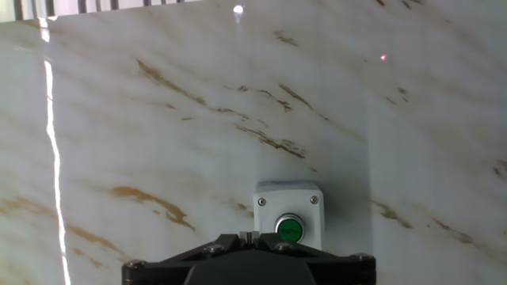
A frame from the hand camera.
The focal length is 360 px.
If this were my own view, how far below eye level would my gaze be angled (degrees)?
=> Approx. 87°.
